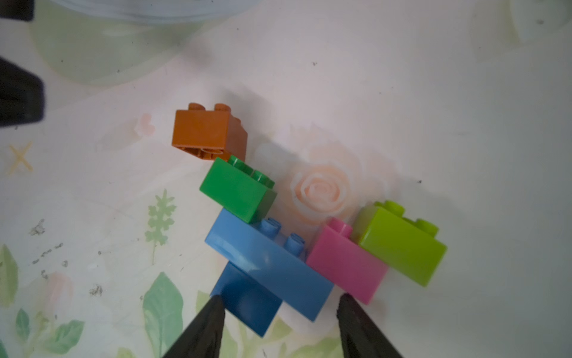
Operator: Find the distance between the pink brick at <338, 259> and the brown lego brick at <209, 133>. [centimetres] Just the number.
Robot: 9.2
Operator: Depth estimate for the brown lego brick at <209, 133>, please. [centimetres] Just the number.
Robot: 11.2
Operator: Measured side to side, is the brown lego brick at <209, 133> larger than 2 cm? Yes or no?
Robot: Yes.
